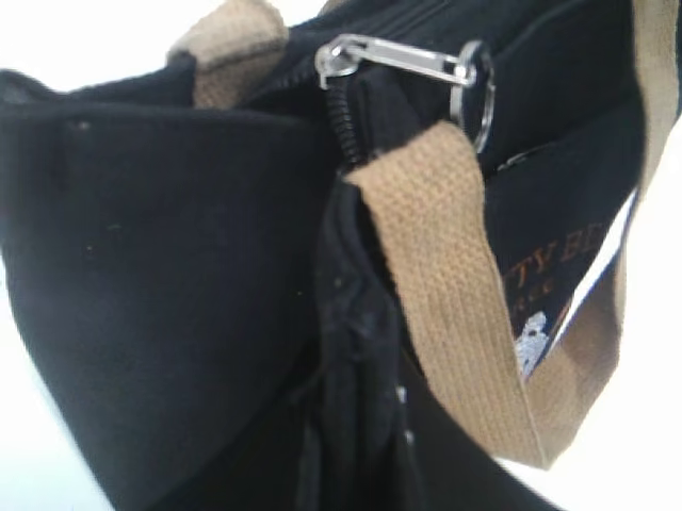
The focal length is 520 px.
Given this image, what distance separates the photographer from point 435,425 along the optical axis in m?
0.082

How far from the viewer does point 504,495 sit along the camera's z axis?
0.065 metres

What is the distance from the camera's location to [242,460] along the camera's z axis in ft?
0.236

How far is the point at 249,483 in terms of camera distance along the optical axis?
6.6 centimetres

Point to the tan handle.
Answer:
(448,287)

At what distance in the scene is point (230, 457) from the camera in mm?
73

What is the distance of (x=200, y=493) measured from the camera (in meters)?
0.063
